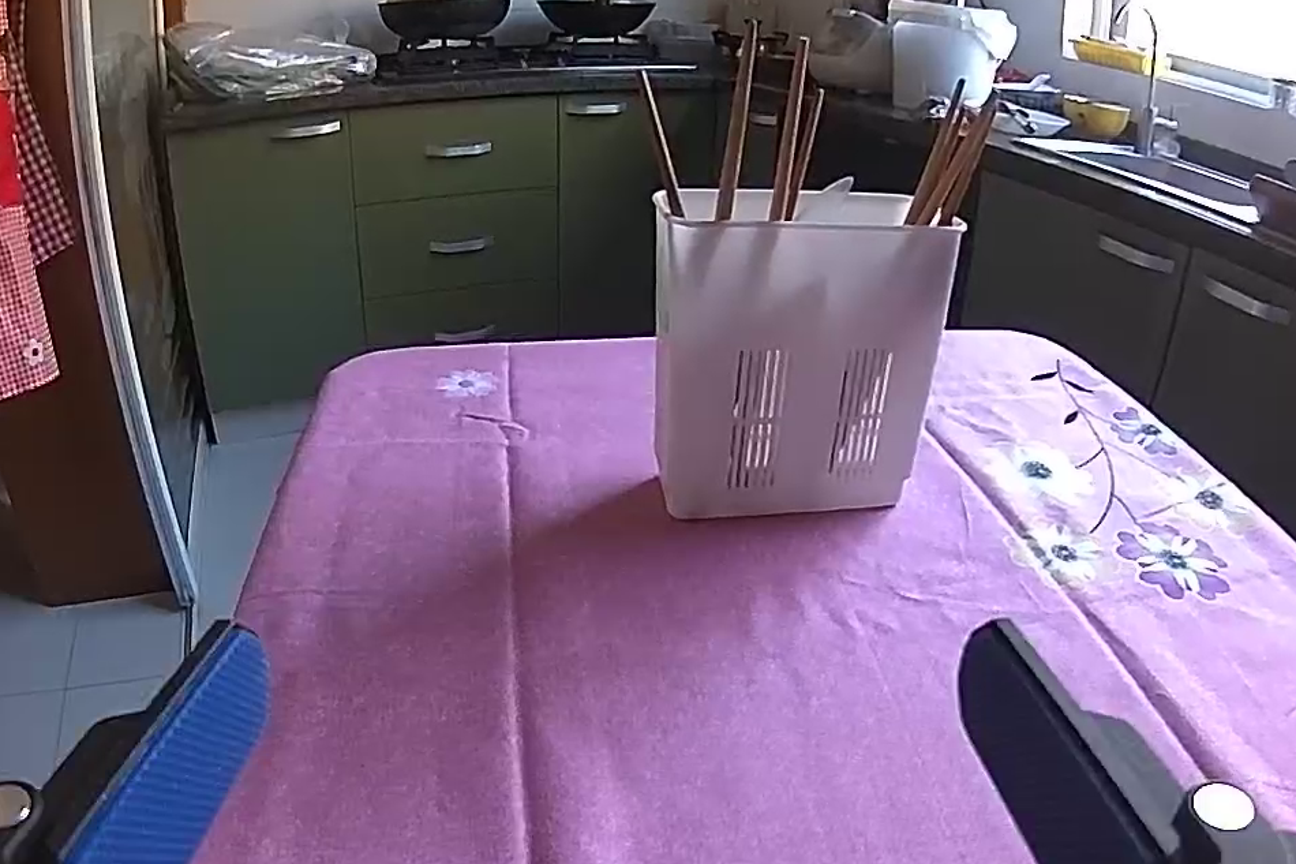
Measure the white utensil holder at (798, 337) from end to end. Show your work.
Real span ≈ 16.3 cm
Edges: (808, 192), (810, 510)
Span in the image = sqrt((810 - 808)^2 + (510 - 192)^2) = 318 px
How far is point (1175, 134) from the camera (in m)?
1.27
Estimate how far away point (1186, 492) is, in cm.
44.2
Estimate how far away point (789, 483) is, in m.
0.42
